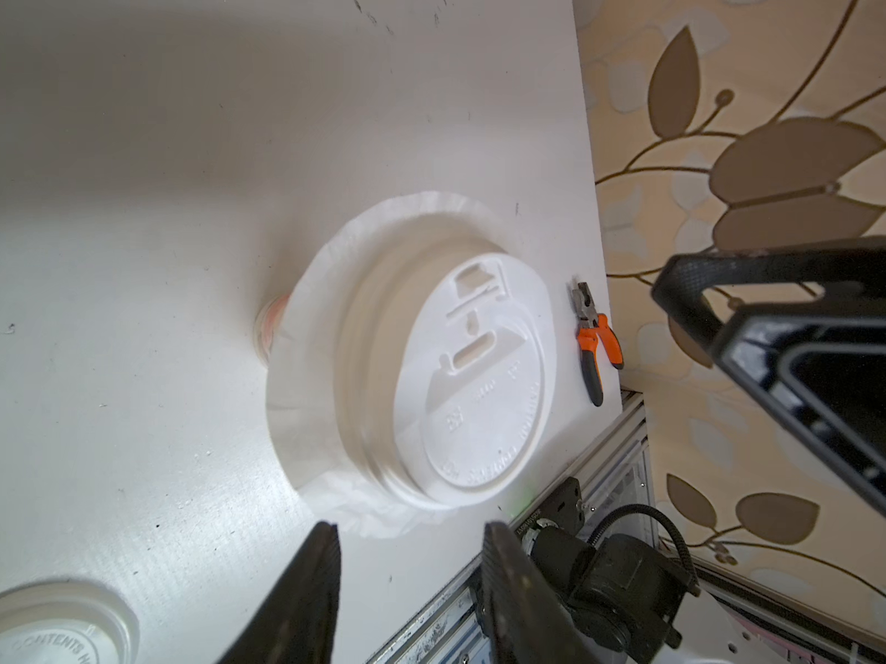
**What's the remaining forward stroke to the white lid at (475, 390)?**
Around 42 mm to go.

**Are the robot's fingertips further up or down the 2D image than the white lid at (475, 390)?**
In the 2D image, the robot's fingertips appear further down.

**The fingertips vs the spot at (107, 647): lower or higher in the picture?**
In the picture, the fingertips appear higher than the spot at (107, 647).

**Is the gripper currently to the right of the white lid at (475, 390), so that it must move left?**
No.

